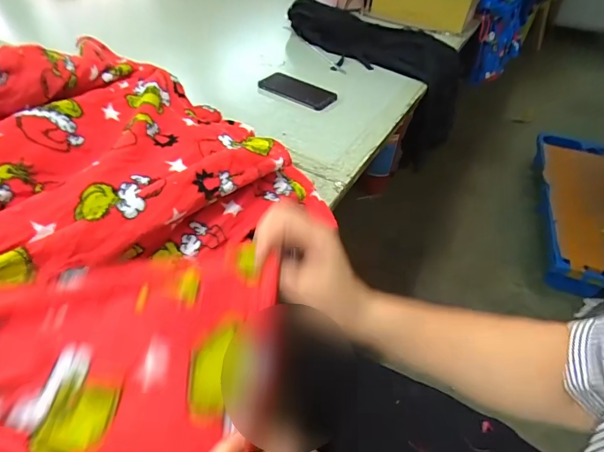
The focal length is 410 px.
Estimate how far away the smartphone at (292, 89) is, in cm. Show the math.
Opposite edges: (261, 79), (330, 104)
Actual size parallel to the image plane: about 16.2 cm
Apparent size = sqrt((330 - 261)^2 + (104 - 79)^2) = 73 px
Depth = focal length * actual size / apparent size = 410 * 16.2 / 73 = 91.0 cm
